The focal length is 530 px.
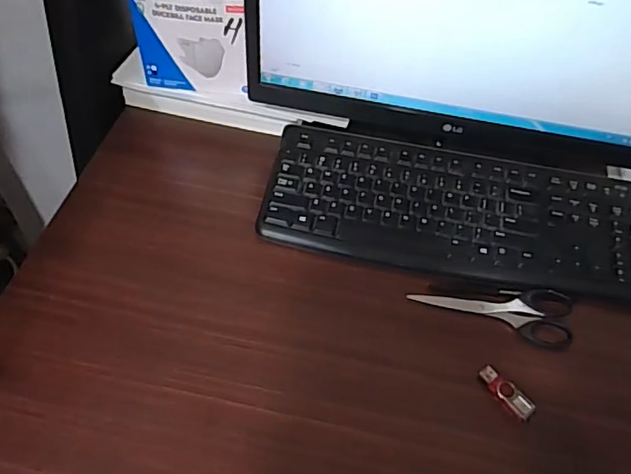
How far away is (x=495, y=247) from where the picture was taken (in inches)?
21.68

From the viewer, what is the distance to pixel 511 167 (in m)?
0.609

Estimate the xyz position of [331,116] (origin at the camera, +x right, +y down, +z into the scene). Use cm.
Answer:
(1.9, -13.8, 61.0)

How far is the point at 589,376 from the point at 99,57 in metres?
0.629

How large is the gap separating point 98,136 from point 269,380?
16.11 inches

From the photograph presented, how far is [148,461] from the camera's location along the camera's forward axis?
1.390 feet

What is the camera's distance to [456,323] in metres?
0.519

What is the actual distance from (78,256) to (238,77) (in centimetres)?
26.0

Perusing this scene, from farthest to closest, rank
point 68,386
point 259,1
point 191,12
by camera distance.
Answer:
point 191,12
point 259,1
point 68,386

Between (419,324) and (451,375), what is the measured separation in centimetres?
5.7

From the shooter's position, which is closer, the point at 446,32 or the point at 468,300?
the point at 446,32

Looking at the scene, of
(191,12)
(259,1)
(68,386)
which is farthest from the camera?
(191,12)

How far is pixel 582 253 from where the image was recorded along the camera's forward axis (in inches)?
21.75

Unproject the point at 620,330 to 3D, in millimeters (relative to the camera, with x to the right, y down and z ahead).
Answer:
(296, 91, 519)

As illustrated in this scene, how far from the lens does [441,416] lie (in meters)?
0.459

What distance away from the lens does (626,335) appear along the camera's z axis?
517mm

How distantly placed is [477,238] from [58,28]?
526 mm

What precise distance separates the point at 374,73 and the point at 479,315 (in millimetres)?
261

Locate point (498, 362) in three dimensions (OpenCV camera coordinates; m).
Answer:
(0.169, 0.116, 0.494)

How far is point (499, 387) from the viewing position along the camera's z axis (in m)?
0.474

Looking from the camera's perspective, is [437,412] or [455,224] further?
[455,224]

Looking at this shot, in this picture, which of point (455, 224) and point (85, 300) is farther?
point (455, 224)

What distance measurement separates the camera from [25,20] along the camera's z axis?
621 millimetres
